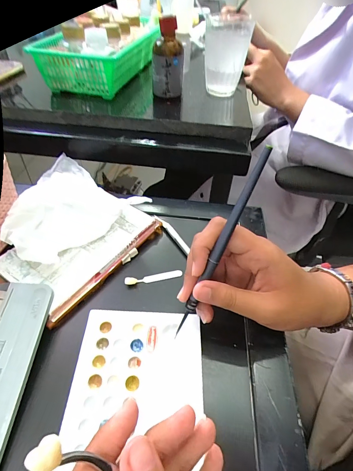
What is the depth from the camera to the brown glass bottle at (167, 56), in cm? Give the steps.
Edges: (169, 15), (166, 98)
Actual size across the view ~ 11.4 cm
Apparent size = sqrt((169 - 166)**2 + (98 - 15)**2) = 83 px
Focal length ~ 280 px
Depth = focal length * actual size / apparent size = 280 * 11.4 / 83 = 38.5 cm
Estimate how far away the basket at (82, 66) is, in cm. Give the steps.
Edges: (23, 49), (157, 39)
Actual size across the view ~ 20.4 cm
Apparent size = sqrt((157 - 23)**2 + (49 - 39)**2) = 134 px
Depth = focal length * actual size / apparent size = 280 * 20.4 / 134 = 42.6 cm
